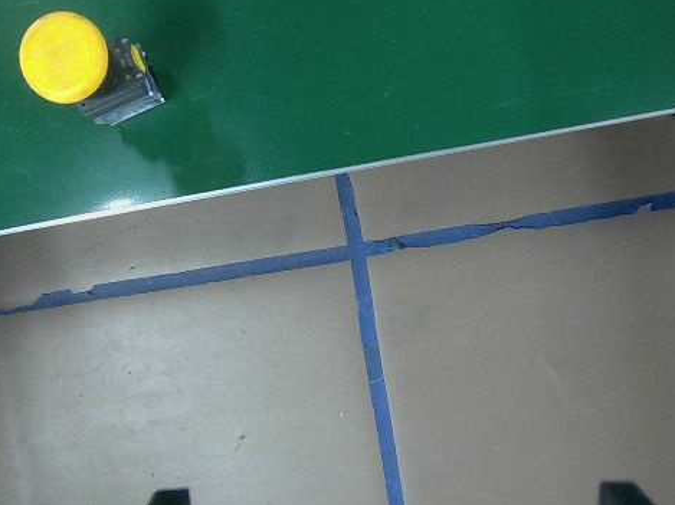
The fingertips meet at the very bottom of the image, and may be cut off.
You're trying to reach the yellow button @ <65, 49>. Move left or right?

Left

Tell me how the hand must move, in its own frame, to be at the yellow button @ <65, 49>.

Left by 131 millimeters, up by 133 millimeters, forward by 144 millimeters

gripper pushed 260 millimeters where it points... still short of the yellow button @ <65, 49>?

No

